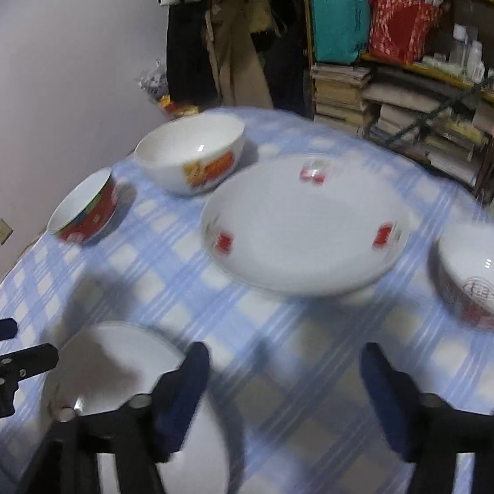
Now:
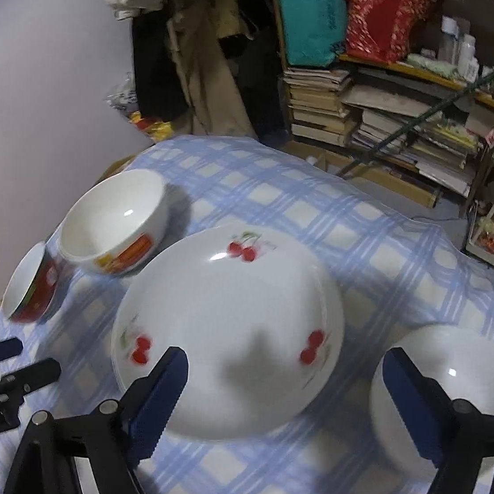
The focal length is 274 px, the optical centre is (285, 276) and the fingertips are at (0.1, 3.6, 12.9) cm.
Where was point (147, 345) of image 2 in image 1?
[228, 241]
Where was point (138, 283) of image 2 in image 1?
[221, 191]
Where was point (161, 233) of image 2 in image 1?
[239, 159]
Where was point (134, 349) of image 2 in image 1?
[217, 243]
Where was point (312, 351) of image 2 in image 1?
[383, 238]
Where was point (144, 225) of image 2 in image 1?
[232, 145]
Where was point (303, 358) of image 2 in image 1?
[375, 244]
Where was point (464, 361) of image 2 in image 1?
out of view
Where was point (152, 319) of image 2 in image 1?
[234, 218]
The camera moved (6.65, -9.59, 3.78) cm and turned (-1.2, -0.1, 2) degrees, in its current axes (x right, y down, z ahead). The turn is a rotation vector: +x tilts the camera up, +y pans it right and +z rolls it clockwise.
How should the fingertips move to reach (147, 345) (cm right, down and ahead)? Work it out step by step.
Match in image 1: (228, 241)
Lens distortion: too large to triangulate
Depth ~ 21.0 cm
Right of the camera ~ -12.0 cm
Down from the camera ~ 6.0 cm
From the fingertips = (right, down, depth) - fingertips = (-12.0, 6.0, 21.0) - (0.1, 3.6, 12.9) = (-12.1, 2.4, 8.1) cm
Between the fingers? no
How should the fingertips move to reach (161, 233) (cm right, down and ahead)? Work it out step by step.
Match in image 1: (239, 159)
Lens distortion: too large to triangulate
Depth ~ 25.3 cm
Right of the camera ~ -12.4 cm
Down from the camera ~ -4.2 cm
From the fingertips = (right, down, depth) - fingertips = (-12.4, -4.2, 25.3) - (0.1, 3.6, 12.9) = (-12.5, -7.8, 12.4) cm
Between the fingers? no
